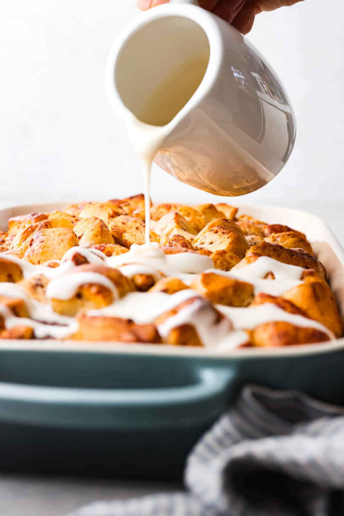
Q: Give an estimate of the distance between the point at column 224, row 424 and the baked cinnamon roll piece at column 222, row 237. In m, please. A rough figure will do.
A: 0.19
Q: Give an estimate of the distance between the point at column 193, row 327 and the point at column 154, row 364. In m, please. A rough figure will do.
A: 0.04
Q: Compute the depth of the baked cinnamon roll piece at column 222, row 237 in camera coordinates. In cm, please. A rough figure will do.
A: 58
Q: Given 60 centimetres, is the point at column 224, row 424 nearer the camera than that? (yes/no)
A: yes
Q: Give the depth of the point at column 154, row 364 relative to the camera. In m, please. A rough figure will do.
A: 0.41
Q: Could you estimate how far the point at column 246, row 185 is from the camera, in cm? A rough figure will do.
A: 58
